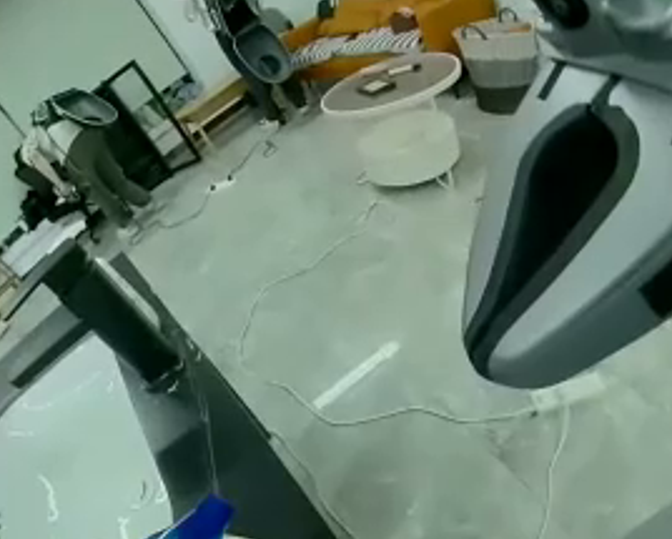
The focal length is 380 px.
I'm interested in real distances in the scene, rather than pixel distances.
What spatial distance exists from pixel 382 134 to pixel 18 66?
363.1 centimetres

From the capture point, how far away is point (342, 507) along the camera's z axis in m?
0.945

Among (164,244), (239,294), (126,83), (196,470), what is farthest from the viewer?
(126,83)

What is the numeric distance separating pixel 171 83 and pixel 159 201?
170.5 cm

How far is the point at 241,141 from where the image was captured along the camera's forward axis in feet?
11.272

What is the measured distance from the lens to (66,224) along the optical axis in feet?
10.663

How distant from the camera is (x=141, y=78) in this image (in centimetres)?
308.3

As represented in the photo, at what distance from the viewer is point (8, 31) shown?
271.6cm

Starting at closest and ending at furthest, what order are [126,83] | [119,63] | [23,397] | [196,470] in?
[196,470]
[23,397]
[126,83]
[119,63]

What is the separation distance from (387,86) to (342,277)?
86.6 centimetres

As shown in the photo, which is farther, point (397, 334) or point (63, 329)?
point (397, 334)

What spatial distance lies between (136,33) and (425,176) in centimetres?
355.2

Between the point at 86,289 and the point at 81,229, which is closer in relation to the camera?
the point at 86,289

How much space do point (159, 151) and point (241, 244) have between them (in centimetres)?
187.3

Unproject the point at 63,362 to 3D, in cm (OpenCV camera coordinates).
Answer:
(-43.5, 14.0, 49.6)

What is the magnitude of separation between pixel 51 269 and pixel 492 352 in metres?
0.326

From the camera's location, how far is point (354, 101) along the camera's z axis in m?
1.763

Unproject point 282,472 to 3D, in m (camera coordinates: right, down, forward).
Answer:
(-0.033, 0.156, 0.270)

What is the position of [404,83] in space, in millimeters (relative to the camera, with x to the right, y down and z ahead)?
(327, -790, 1729)

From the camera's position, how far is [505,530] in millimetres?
809

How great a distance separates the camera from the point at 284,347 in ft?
4.890

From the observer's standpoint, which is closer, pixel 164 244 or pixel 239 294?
pixel 239 294

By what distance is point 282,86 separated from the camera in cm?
338.5
